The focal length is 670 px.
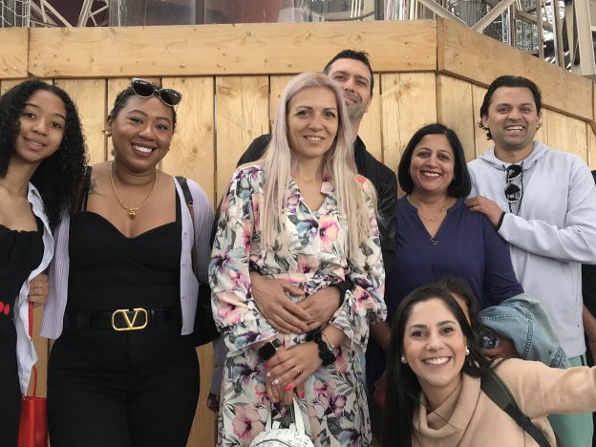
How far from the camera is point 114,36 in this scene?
326 centimetres

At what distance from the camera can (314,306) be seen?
6.72 feet

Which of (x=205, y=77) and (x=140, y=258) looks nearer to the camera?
(x=140, y=258)

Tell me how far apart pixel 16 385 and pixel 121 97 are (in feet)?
3.15

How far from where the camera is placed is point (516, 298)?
2328 mm

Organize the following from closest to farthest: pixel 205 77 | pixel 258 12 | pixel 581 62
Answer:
1. pixel 205 77
2. pixel 258 12
3. pixel 581 62

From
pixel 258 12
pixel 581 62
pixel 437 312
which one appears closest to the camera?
pixel 437 312

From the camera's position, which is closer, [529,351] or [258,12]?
[529,351]

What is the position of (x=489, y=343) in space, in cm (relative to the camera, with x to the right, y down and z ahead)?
(64, 40, 222)

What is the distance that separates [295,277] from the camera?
208 cm

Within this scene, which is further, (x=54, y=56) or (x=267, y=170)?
(x=54, y=56)

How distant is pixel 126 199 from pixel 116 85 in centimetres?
120

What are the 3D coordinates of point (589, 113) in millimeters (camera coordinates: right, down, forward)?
(1777, -671, 3961)

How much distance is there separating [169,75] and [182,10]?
0.80 meters

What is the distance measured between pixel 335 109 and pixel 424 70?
1.14 m

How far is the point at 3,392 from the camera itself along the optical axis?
2.04 metres

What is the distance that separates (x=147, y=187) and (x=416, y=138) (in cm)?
105

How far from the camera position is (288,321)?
202 centimetres

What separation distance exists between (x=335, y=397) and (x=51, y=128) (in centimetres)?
122

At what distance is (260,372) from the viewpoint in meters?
2.04

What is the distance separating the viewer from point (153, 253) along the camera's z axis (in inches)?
85.2

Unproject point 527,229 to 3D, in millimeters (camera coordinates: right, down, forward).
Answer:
(876, 24, 2521)

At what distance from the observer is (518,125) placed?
2.67 m
